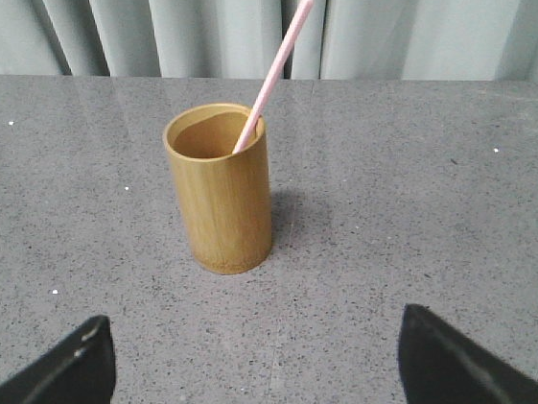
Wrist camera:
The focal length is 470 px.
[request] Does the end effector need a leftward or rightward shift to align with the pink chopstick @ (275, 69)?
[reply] Right.
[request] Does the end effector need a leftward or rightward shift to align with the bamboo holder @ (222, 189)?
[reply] Left.
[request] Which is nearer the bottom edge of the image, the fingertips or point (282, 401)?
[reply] Point (282, 401).
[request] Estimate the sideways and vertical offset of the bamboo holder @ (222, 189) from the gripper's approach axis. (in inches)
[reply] Left by 1.1 in and down by 1.3 in.
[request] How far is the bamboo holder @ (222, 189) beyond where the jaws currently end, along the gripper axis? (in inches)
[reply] 9.4 in.
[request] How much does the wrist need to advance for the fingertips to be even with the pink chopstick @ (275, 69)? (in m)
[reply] 0.266 m.
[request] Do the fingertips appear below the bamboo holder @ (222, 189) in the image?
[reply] Yes.
